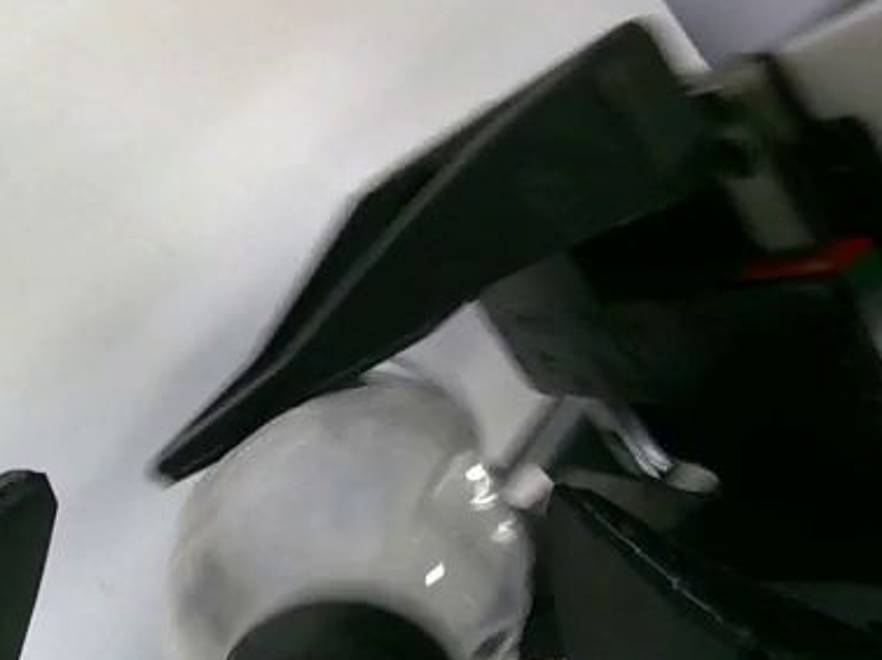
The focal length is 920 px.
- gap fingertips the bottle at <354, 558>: 0.024 m
